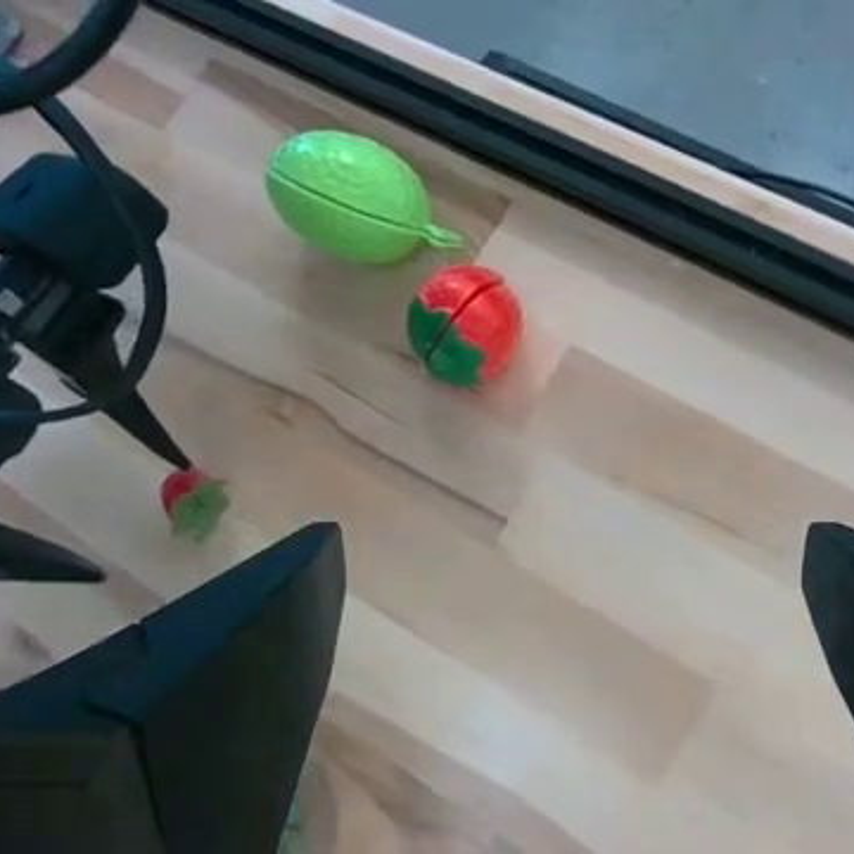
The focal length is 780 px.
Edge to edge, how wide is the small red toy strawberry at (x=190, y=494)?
1.0 inches

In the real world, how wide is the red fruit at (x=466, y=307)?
1.7 inches

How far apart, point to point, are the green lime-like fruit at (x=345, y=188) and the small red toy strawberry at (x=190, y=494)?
5.3 inches

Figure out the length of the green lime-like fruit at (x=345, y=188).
3.1 inches

